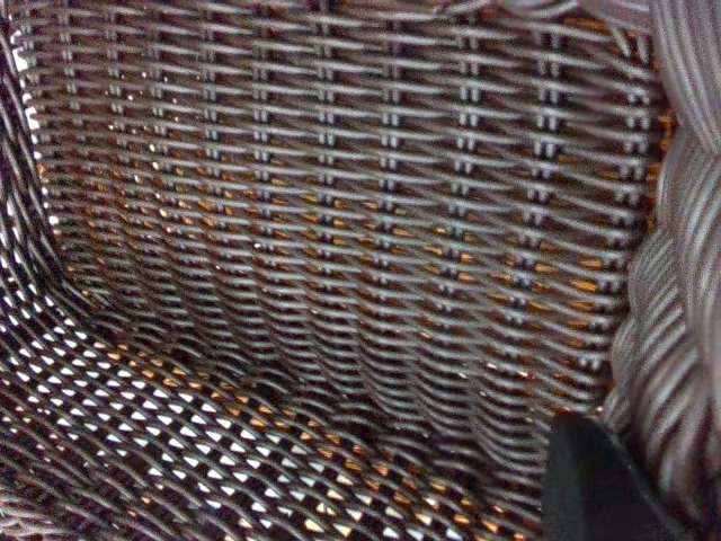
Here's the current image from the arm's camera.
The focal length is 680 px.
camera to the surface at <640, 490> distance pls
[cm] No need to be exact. 10 centimeters
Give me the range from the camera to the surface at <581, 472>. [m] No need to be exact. 0.10 meters
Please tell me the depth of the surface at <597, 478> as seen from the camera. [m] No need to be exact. 0.10 meters
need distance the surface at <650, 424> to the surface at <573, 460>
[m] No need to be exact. 0.02 meters
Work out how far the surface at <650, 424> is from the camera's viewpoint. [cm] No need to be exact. 11 centimeters
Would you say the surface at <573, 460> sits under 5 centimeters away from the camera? no
